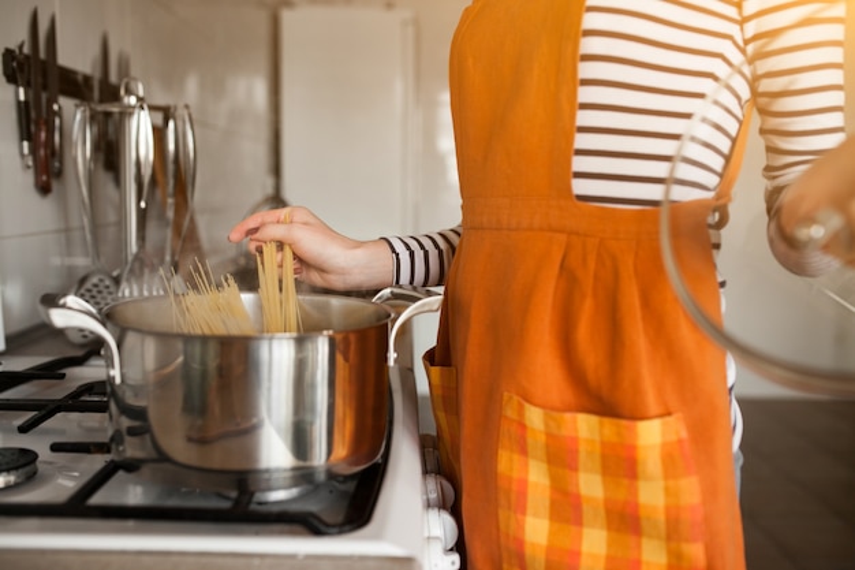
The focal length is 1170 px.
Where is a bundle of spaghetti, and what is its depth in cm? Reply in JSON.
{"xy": [272, 291], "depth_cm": 112.0}
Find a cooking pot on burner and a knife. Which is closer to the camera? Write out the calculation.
Cooking pot on burner: at (249, 390), depth: about 91.1 cm
Knife: at (38, 114), depth: about 153.6 cm
Comparison: 91.1 < 153.6
Closer: cooking pot on burner
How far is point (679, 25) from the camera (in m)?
0.996
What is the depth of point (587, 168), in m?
1.023
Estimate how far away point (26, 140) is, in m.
1.526
